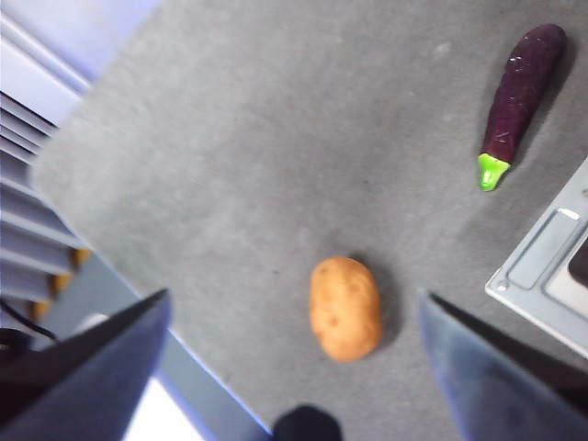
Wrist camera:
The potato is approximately 62 millimetres in width.
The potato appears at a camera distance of 342 millimetres.
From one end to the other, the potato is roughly 90 millimetres.
